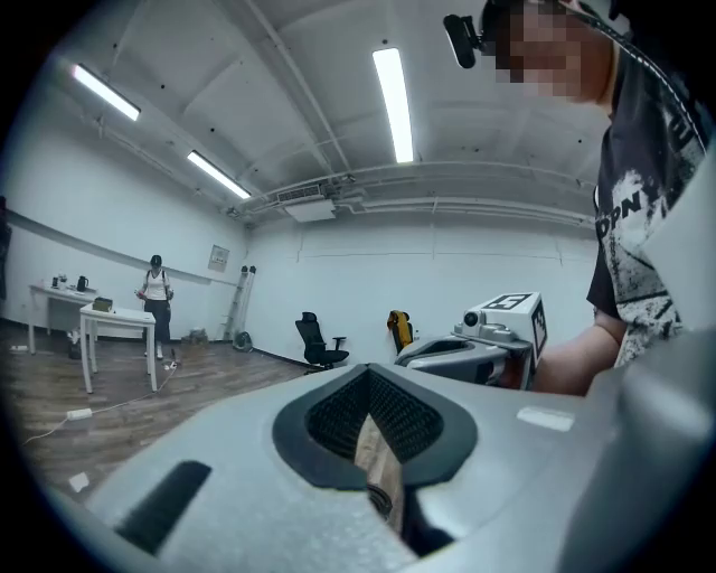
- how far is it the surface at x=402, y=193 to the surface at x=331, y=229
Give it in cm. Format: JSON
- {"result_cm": 153.0}
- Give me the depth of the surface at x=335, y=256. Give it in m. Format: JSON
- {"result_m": 3.181}
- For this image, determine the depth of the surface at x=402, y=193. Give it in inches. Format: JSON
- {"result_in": 105.3}
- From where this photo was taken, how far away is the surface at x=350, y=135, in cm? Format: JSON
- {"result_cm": 203.3}
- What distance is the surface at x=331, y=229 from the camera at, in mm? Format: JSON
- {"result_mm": 3319}
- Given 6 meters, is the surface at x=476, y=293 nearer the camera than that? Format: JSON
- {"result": true}
